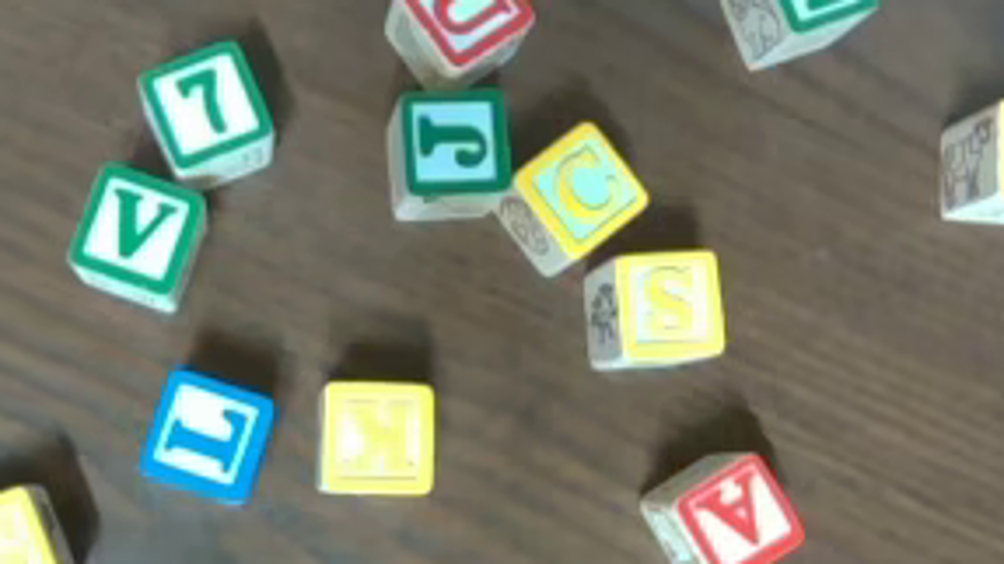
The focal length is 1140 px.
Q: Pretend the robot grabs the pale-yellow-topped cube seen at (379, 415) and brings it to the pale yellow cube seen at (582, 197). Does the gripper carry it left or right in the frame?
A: right
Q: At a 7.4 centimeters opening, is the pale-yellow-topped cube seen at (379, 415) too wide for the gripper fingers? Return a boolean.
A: false
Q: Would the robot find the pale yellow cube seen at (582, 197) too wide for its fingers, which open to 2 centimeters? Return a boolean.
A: true
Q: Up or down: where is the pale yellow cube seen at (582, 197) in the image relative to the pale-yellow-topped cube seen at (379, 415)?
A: up
